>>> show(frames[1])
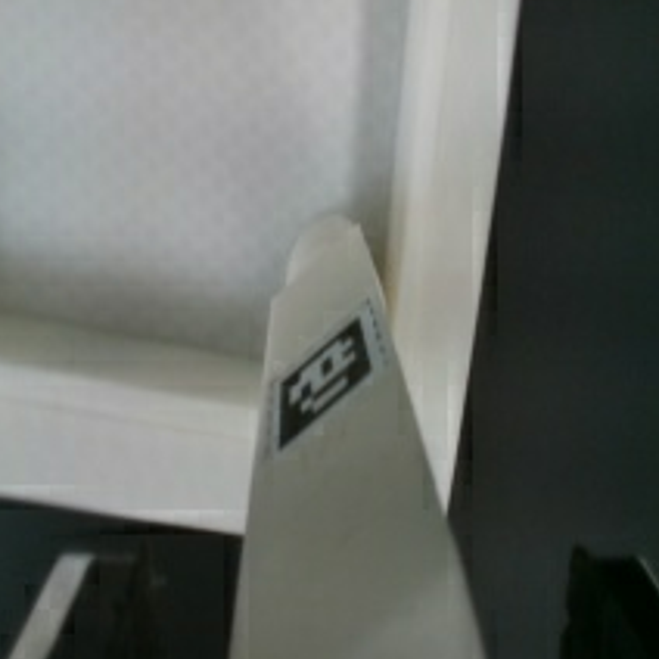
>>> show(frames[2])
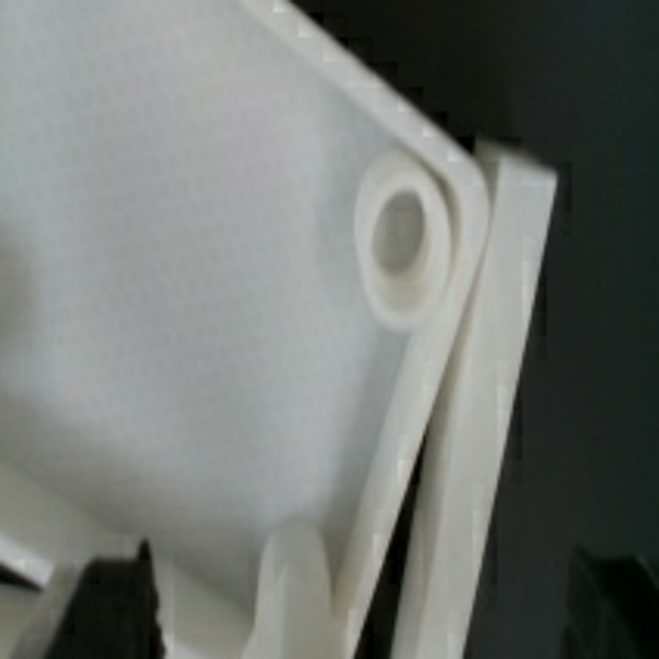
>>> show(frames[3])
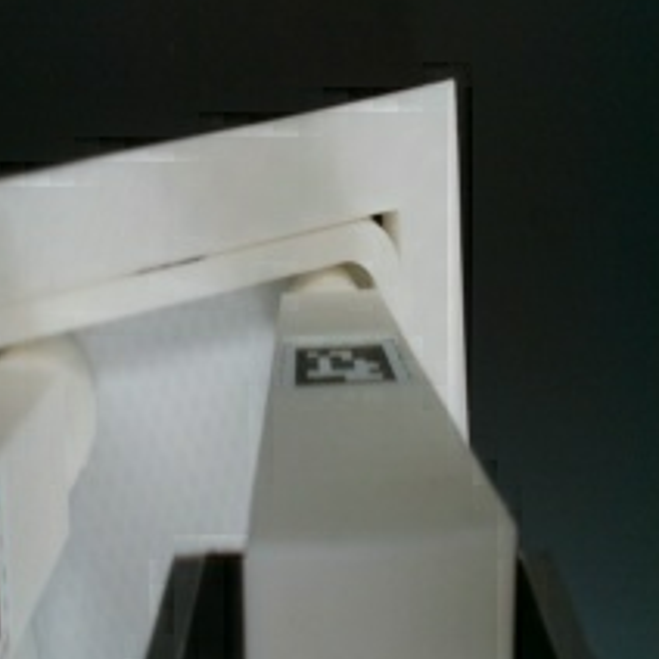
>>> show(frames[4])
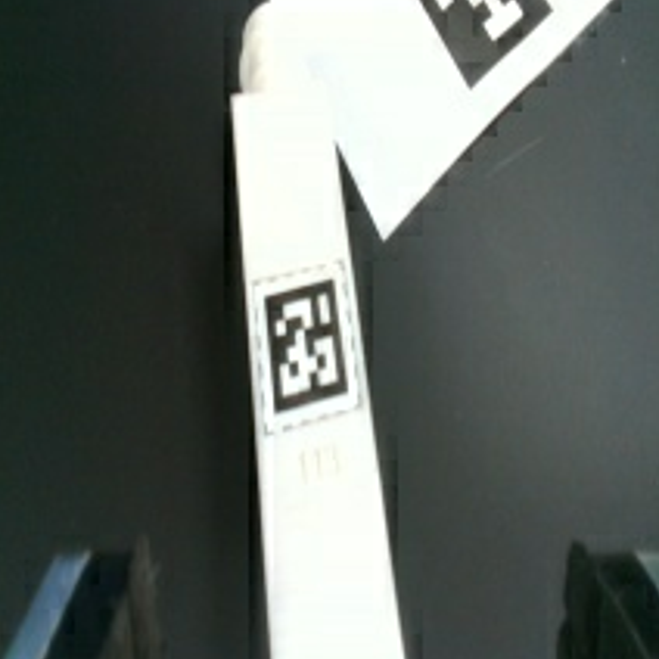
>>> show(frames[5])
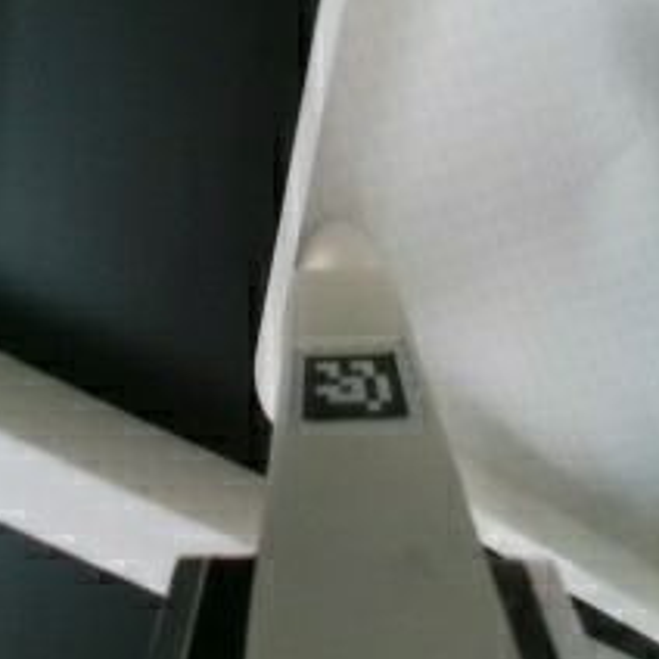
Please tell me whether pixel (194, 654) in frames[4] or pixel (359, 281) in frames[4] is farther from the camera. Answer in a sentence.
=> Of pixel (194, 654) in frames[4] and pixel (359, 281) in frames[4], the one farther from the camera is pixel (359, 281) in frames[4].
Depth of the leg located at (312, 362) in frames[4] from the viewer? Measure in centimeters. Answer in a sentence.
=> Seen from the camera, the leg located at (312, 362) in frames[4] lies at a depth of 13.3 centimeters.
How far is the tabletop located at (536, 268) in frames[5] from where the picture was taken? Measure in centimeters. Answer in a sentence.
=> The z-distance from the camera to the tabletop located at (536, 268) in frames[5] is 18.8 centimeters.
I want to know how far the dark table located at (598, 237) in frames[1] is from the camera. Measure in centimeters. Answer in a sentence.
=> The distance from the camera to the dark table located at (598, 237) in frames[1] is 19.3 centimeters.
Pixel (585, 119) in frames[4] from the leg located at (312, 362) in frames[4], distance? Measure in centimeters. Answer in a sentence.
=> Going straight from pixel (585, 119) in frames[4] to the leg located at (312, 362) in frames[4] covers 13.4 centimeters.
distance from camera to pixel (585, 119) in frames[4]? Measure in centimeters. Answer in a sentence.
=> In camera coordinates, pixel (585, 119) in frames[4] has a depth of 19.6 centimeters.
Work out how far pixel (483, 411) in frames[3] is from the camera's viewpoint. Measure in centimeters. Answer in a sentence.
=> Seen from the camera, pixel (483, 411) in frames[3] lies at a depth of 20.3 centimeters.
